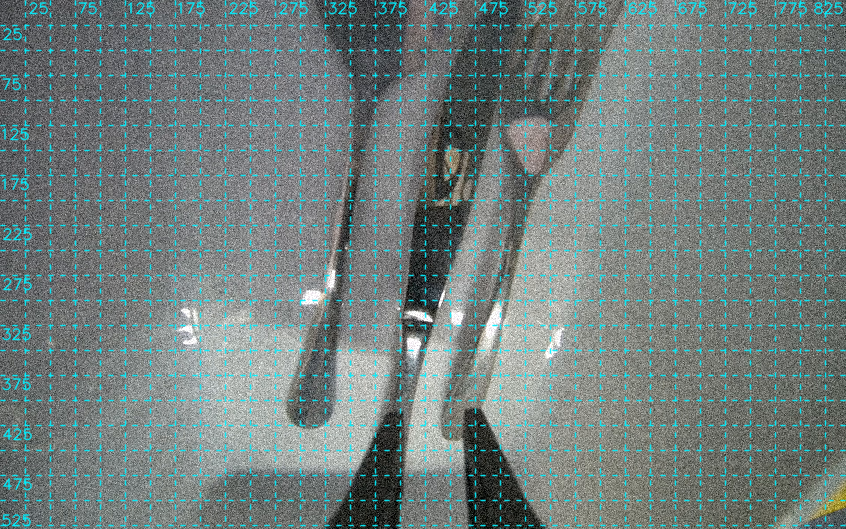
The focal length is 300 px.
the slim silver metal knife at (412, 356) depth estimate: 4.5 inches.
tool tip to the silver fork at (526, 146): 3.5 inches.
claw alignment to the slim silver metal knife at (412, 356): 0.2 inches to the left, then 0.2 inches up.
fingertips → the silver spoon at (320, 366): 1.8 inches.
